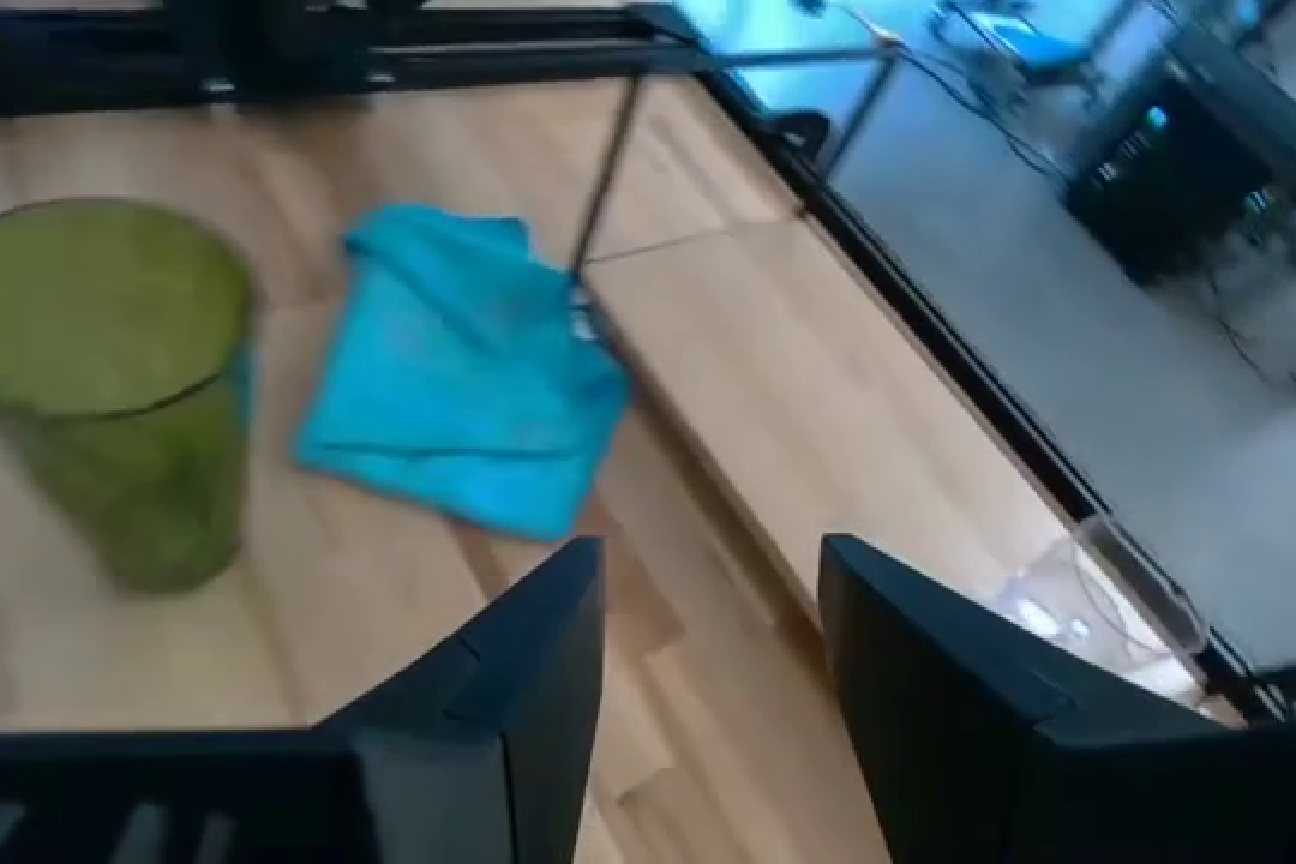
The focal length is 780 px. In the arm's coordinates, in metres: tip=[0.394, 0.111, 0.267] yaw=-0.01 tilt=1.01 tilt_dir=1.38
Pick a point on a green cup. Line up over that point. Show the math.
Green cup: pixel (94, 387)
Going straight down, the gripper lands at: (483, 852)
Offset right in the image: about -0.174 m
Offset up in the image: about 0.134 m
Image right, in the arm's axes = (cos(yaw), sin(yaw)) = (cos(-0.01), sin(-0.01)) = (1.000, -0.010)
Image up, in the arm's axes = (-sin(yaw), cos(yaw)) = (0.010, 1.000)
Move = offset right * image right + offset up * image up = -0.174 * (1.000, -0.010) + 0.134 * (0.010, 1.000) = (-0.173, 0.136) m
Target = tip + move = (0.394, 0.111) + (-0.173, 0.136) = (0.221, 0.247) m
Length of the move = sqrt((-0.173)^2 + 0.136^2) = 0.220 m
Lined up before moving (within 0.02 m)? 0.220 >= 0.02, so no
